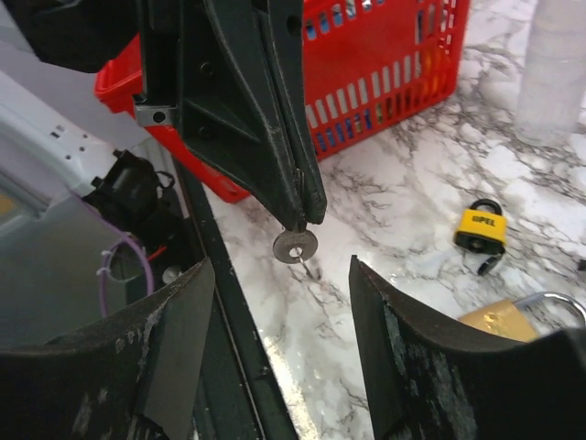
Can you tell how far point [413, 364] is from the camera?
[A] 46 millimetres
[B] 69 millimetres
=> B
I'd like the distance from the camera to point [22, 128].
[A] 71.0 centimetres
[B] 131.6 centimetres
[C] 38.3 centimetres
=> C
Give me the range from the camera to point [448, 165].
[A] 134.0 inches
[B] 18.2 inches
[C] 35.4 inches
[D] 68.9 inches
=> B
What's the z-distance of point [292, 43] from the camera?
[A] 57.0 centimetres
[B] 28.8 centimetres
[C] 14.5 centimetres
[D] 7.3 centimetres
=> C
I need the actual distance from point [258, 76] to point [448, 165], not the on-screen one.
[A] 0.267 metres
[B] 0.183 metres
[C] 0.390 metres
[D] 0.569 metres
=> C
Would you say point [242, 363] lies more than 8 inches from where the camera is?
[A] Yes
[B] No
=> A
